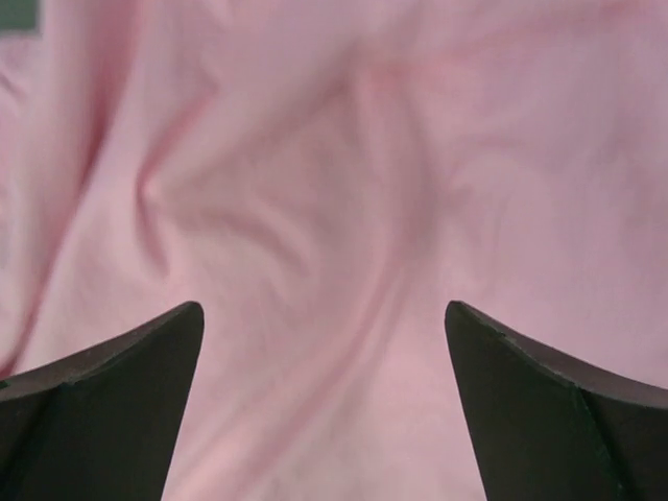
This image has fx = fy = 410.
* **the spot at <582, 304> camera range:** 22.8 centimeters
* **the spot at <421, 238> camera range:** 24.0 centimeters
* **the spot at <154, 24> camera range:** 25.1 centimeters
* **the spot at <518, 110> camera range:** 22.0 centimeters
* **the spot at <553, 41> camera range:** 21.3 centimeters
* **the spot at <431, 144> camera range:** 23.1 centimeters
